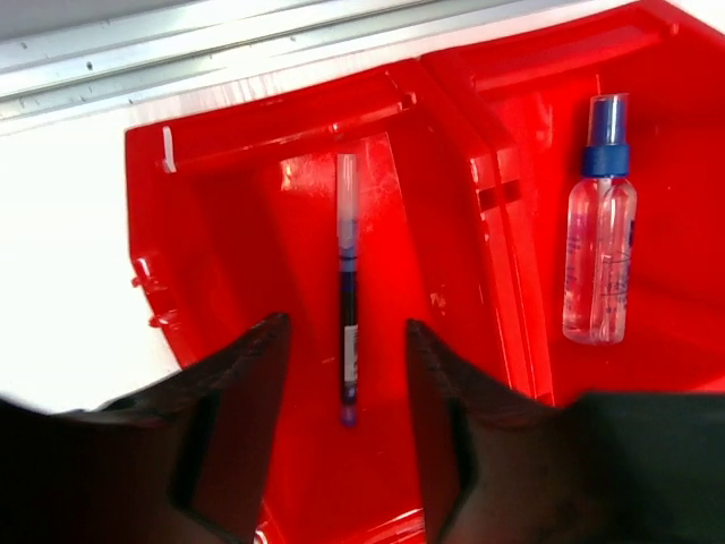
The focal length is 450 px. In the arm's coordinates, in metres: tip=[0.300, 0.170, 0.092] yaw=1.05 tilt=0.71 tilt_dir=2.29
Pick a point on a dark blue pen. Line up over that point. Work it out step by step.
Dark blue pen: at (348, 306)
Spot straight below the gripper: (308, 276)
Gap right in the picture ≈ 0.019 m
Gap up in the picture ≈ -0.015 m
Picture right, in the arm's axes = (cos(yaw), sin(yaw)) = (cos(1.05), sin(1.05)) = (0.498, 0.867)
Picture up, in the arm's axes = (-sin(yaw), cos(yaw)) = (-0.867, 0.498)
Move = gap right × picture right + gap up × picture up = 0.019 × (0.498, 0.867) + (-0.015) × (-0.867, 0.498) = (0.022, 0.009) m
Goal = tip + move = (0.300, 0.170) + (0.022, 0.009) = (0.322, 0.179) m
Length of the move = √(0.022² + 0.009²) = 0.024 m
Already lined up (within 0.02 m)? 0.024 ≥ 0.02, so no
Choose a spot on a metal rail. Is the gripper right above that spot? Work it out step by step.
Metal rail: at (227, 45)
Spot straight below the gripper: (308, 276)
Gap right in the picture ≈ -0.033 m
Gap up in the picture ≈ 0.106 m
Picture right, in the arm's axes = (cos(yaw), sin(yaw)) = (cos(1.05), sin(1.05)) = (0.498, 0.867)
Picture up, in the arm's axes = (-sin(yaw), cos(yaw)) = (-0.867, 0.498)
Move = gap right × picture right + gap up × picture up = -0.033 × (0.498, 0.867) + 0.106 × (-0.867, 0.498) = (-0.108, 0.024) m
Goal = tip + move = (0.300, 0.170) + (-0.108, 0.024) = (0.192, 0.194) m
Length of the move = √((-0.108)² + 0.024²) = 0.111 m
Lined up (within 0.02 m)? 0.111 ≥ 0.02, so no
